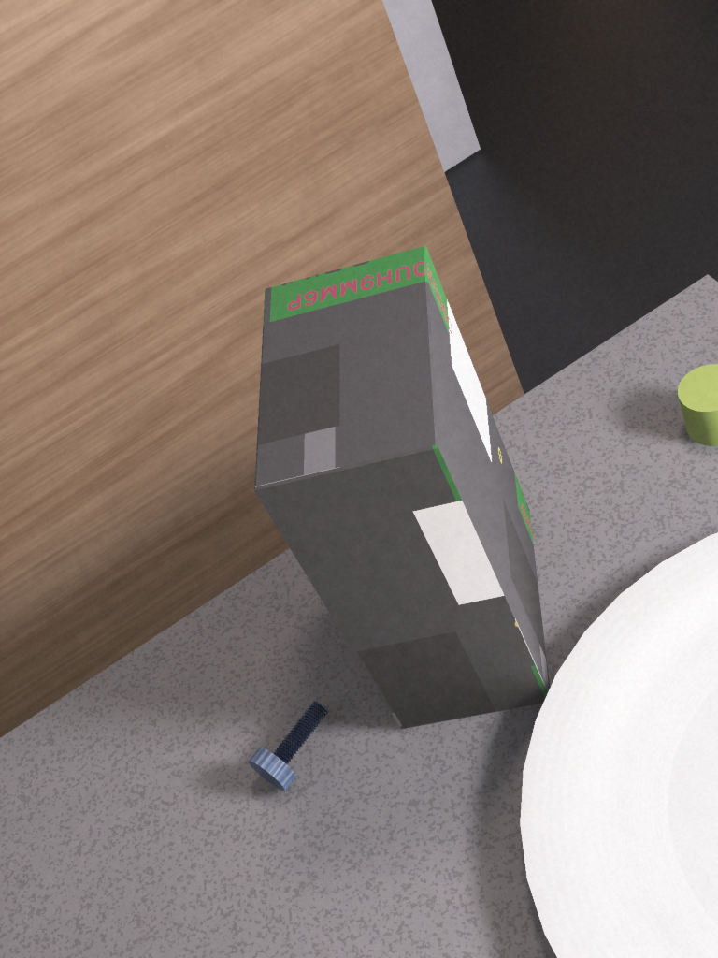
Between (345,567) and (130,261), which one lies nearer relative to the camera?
(345,567)

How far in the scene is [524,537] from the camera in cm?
58.2

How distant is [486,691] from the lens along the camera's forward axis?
0.548 m

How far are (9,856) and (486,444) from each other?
0.267 m

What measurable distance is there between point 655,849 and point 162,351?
1.956 feet

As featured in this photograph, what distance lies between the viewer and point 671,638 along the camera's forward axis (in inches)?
21.35

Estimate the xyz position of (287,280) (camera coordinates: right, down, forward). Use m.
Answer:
(-0.051, -0.142, 1.007)

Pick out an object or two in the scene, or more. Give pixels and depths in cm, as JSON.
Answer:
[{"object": "box", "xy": [399, 489], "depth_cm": 45.6}]

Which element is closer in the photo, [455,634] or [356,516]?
[356,516]

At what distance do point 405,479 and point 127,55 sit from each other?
0.503 metres

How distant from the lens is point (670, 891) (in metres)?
0.485

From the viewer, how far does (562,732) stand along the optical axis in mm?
530

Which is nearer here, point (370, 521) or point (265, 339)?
point (370, 521)

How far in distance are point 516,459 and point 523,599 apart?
0.113 meters

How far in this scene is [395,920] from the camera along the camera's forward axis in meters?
0.519

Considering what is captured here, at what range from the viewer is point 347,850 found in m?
0.543

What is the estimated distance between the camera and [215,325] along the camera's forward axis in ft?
3.285

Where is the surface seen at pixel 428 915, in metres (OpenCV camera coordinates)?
(0.026, 0.160, 0.515)
